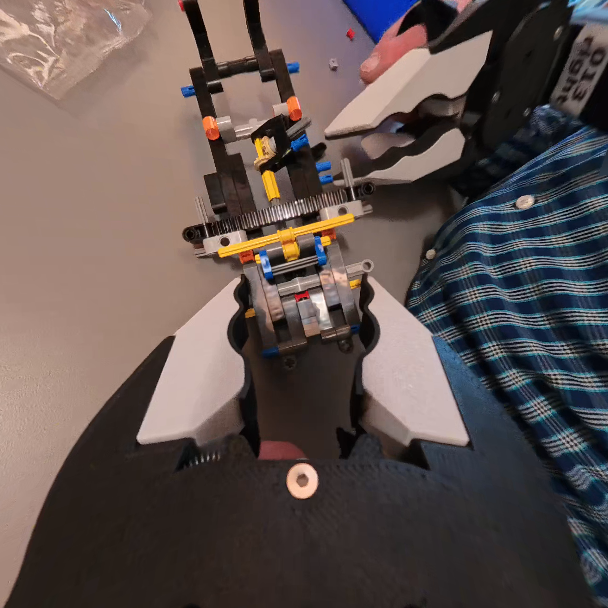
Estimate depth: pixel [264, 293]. 13.9cm.
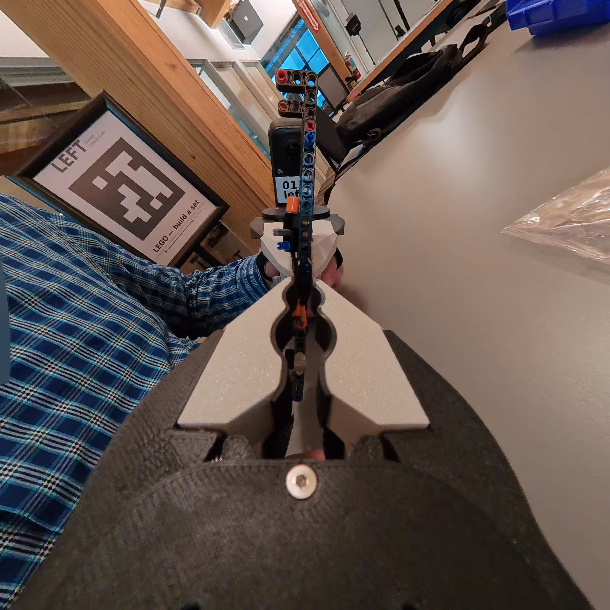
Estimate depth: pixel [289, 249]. 16.1cm.
